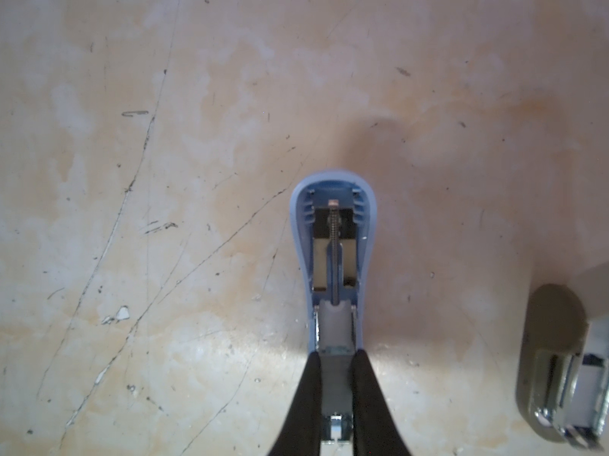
How far does the camera sit from the spot at pixel (142, 416)?
Answer:
roughly 5.5 inches
What's the distance between the spot at pixel (303, 175) and the spot at pixel (529, 375)?
Answer:
roughly 5.2 inches
Now find how far the spot at pixel (299, 91) is from the spot at pixel (274, 339).
Answer:
roughly 4.3 inches
The spot at pixel (577, 262) is how far from the spot at pixel (142, 416)?
Answer:
roughly 8.7 inches
